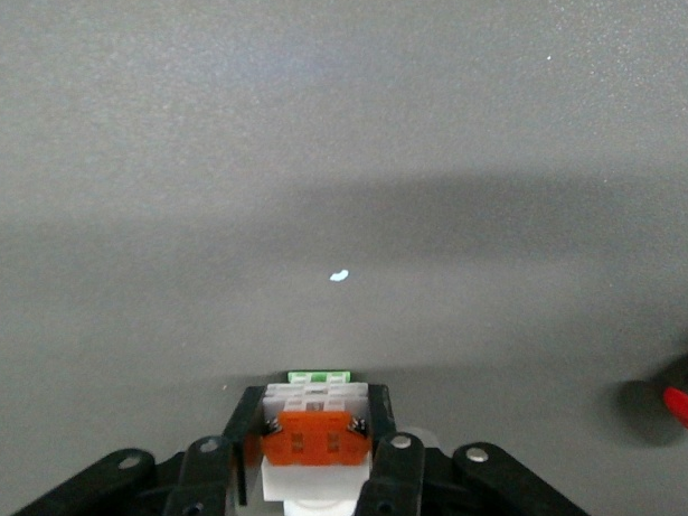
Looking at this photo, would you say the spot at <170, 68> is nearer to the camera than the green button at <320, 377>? Yep
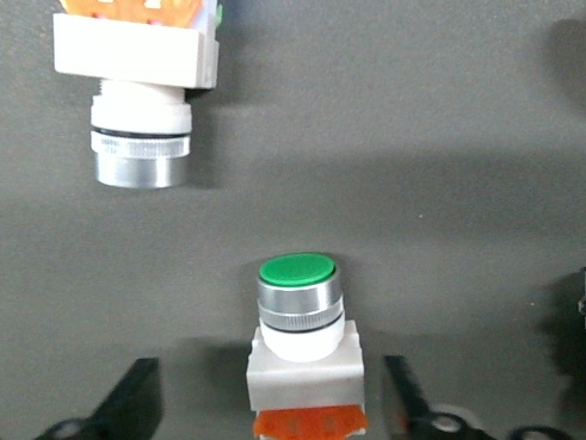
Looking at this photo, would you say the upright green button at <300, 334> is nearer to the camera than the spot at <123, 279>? Yep
